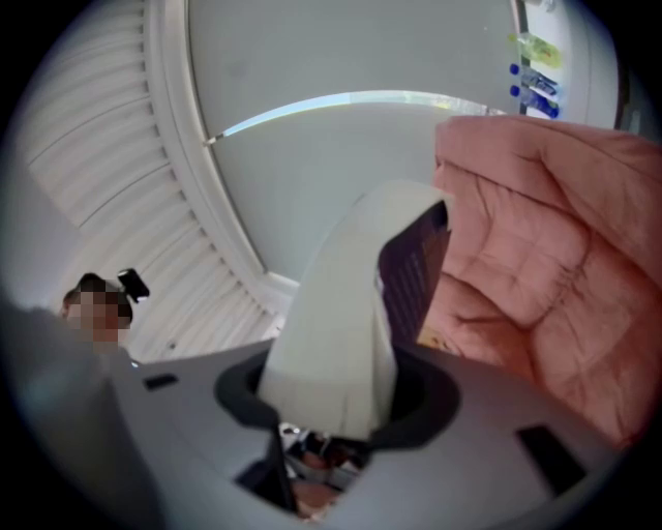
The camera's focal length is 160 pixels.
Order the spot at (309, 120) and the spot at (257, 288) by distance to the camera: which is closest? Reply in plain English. That's the spot at (309, 120).
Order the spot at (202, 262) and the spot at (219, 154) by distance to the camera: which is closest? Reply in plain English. That's the spot at (219, 154).
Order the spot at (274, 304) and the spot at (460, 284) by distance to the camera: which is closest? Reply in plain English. That's the spot at (460, 284).
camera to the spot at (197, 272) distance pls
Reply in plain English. I'd say 1.53 m.
